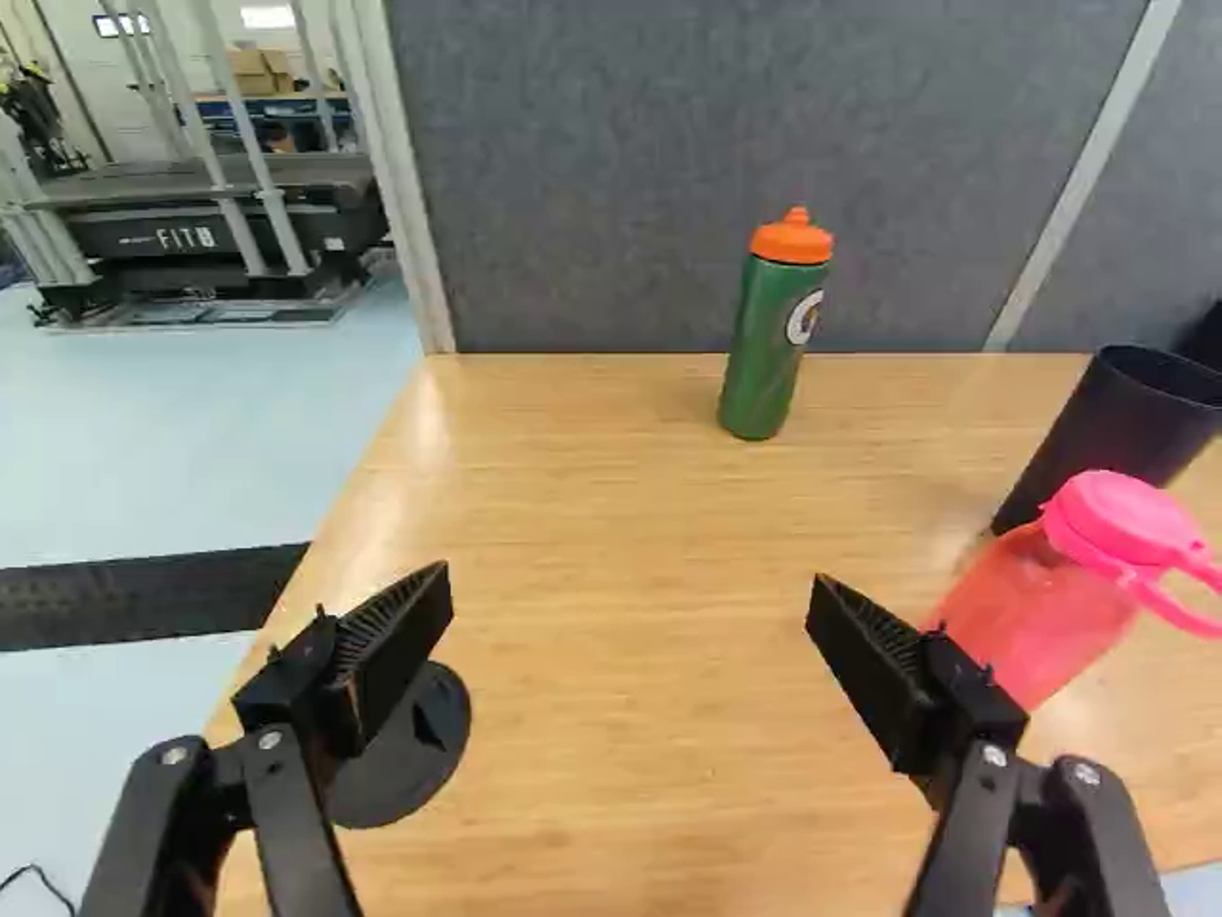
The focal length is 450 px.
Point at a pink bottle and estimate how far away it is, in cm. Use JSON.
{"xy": [1032, 614], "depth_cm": 21.4}
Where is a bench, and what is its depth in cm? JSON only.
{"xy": [592, 629], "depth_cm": 32.6}
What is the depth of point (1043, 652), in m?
0.22
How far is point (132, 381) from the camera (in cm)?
187.1
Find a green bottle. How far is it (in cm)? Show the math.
Pixel: (766, 352)
Edges: (749, 441), (799, 207)
Size in the image = √((799 − 749)² + (441 − 207)²) = 239 px
True size ≈ 22.2 cm
Depth = focal length × true size / size in the image = 450 × 22.2 / 239 = 41.8 cm
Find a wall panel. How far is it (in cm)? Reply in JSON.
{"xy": [762, 113], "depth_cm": 51.4}
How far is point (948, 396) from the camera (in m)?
0.60
